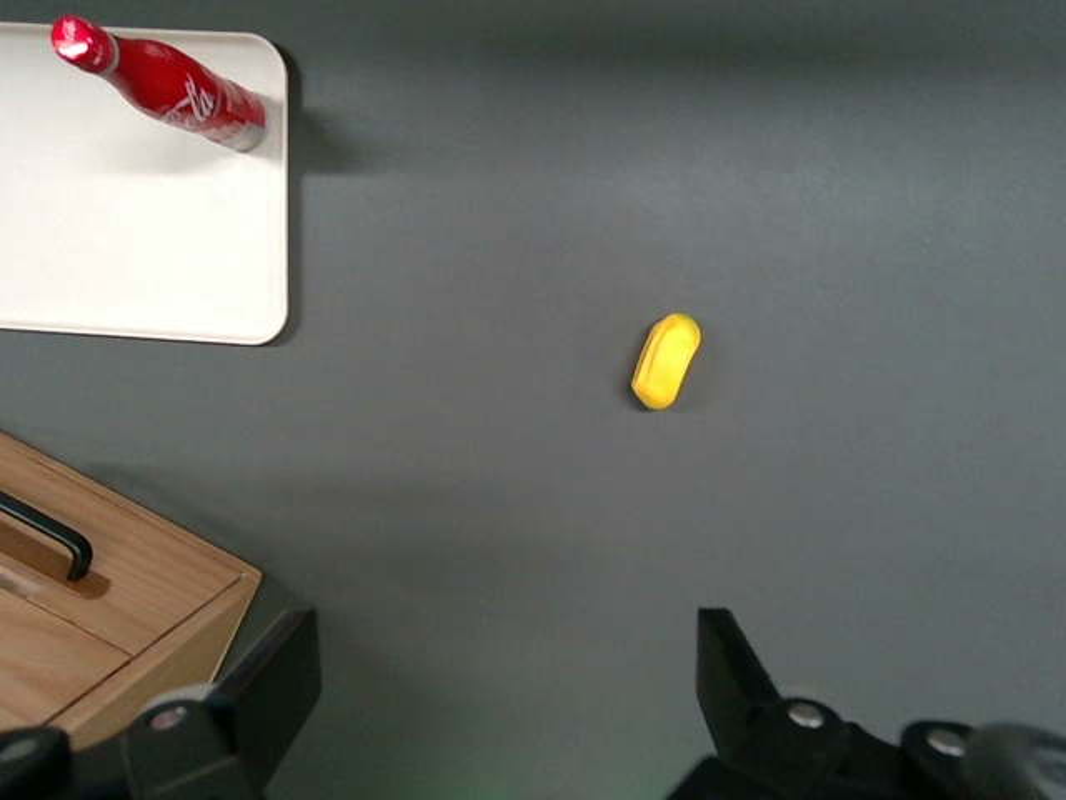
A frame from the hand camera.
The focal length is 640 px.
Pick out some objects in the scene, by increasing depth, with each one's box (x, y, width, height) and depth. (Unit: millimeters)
- red bottle: [52, 17, 214, 135], 435 mm
- wooden box: [0, 435, 260, 313], 516 mm
- yellow toy: [631, 313, 70, 97], 528 mm
- white tray: [0, 23, 288, 322], 579 mm

